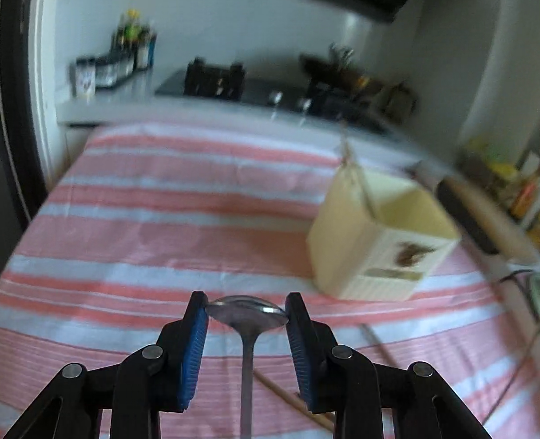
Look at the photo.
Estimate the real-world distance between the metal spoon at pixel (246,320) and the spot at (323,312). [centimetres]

Straight line: 21.9 cm.

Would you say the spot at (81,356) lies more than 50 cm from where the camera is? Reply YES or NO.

NO

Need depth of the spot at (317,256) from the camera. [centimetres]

That's 35.9 cm.

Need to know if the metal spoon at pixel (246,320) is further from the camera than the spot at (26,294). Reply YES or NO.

NO

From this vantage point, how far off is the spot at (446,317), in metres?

That's 0.350 m.

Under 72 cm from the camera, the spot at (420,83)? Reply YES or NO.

NO

